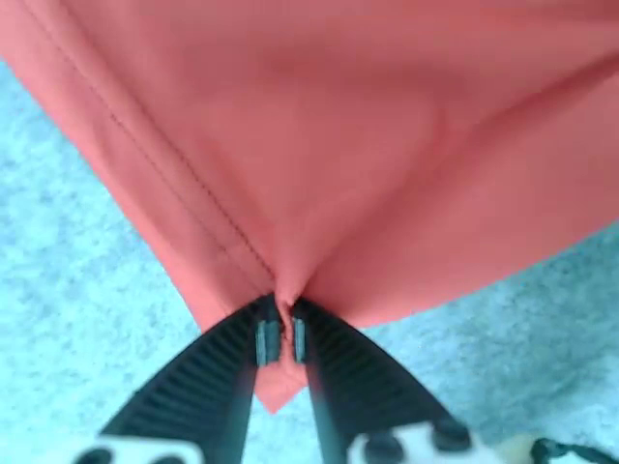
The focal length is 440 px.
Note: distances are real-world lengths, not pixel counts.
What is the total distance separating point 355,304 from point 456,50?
0.074 m

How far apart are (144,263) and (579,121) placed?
129 millimetres

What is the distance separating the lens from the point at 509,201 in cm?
12.1

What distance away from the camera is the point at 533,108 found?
0.375ft

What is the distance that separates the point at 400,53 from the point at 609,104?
0.057 metres

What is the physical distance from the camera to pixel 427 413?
83 millimetres

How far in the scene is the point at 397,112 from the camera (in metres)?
0.112

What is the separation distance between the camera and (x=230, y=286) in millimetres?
129

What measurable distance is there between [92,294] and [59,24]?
7.9cm

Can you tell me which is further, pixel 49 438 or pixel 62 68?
pixel 49 438

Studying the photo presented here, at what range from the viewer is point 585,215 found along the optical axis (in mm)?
125

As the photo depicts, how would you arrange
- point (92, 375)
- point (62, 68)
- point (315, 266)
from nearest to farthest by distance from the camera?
point (62, 68), point (315, 266), point (92, 375)

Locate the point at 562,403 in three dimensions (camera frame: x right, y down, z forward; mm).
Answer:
(100, 67, 172)

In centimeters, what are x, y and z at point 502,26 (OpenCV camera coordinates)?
(4.6, -4.9, 10.5)

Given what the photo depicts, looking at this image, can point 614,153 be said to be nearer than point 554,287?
Yes

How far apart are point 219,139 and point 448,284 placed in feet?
0.259

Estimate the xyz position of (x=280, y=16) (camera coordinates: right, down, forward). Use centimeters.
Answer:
(-0.6, -4.9, 10.0)

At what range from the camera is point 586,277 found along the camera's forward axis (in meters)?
0.147

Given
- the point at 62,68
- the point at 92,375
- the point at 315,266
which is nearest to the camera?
the point at 62,68

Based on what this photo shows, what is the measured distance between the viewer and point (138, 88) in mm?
106

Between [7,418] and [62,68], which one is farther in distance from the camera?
[7,418]

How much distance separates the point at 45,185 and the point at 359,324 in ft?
0.326

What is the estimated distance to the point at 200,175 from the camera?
116mm
